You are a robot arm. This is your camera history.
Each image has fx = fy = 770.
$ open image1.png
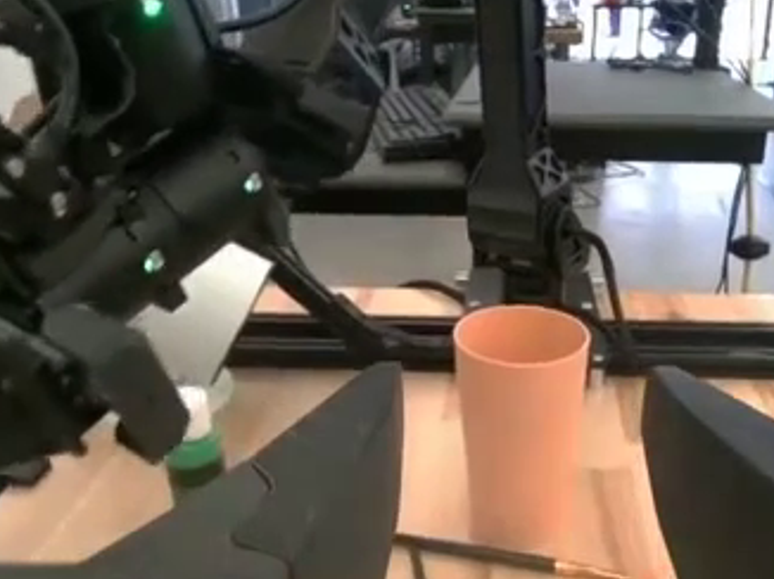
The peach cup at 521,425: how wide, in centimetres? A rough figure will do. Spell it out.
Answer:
Seven centimetres
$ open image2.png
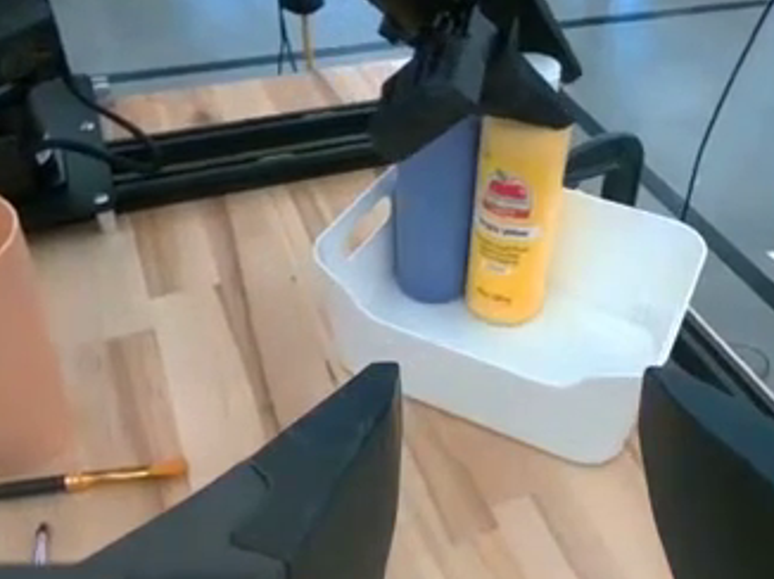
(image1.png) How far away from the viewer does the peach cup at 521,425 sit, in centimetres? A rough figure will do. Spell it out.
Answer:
Forty-two centimetres
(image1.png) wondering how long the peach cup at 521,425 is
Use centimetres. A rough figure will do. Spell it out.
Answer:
Fifteen centimetres
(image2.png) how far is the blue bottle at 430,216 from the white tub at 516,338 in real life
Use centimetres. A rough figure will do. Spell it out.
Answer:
Ten centimetres
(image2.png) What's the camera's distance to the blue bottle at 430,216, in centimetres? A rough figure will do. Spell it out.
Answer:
Forty-four centimetres
